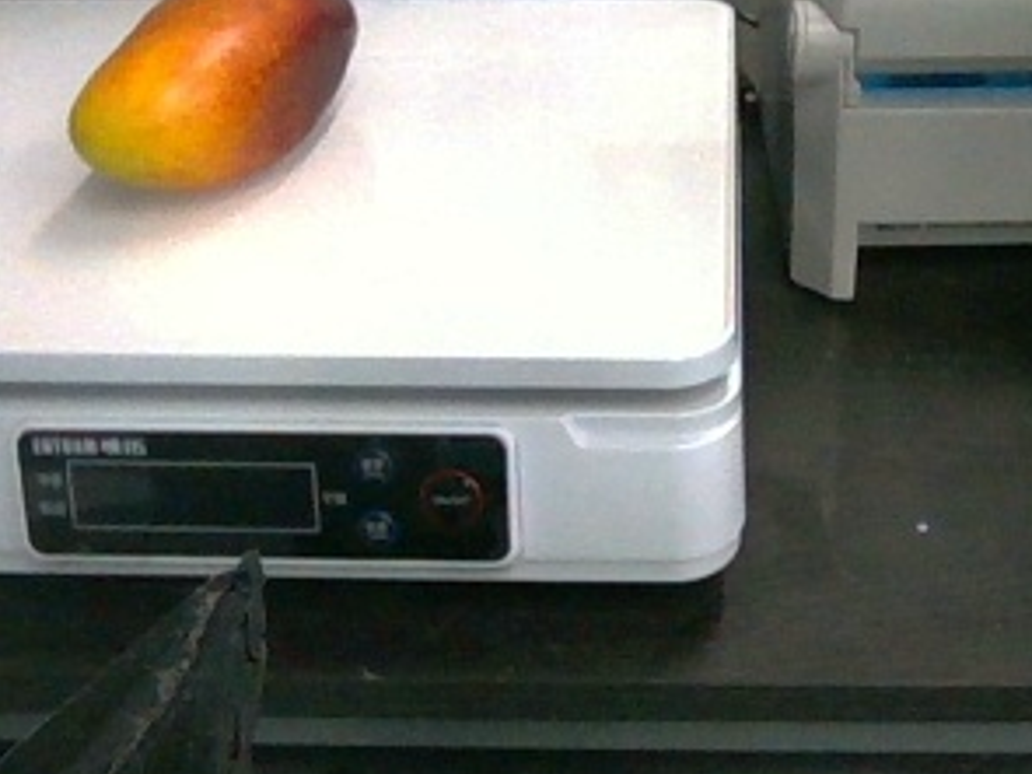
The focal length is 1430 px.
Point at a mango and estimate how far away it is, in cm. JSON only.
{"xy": [229, 68], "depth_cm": 42.3}
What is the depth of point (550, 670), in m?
0.388
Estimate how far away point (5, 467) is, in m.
0.376
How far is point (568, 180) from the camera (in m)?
0.455
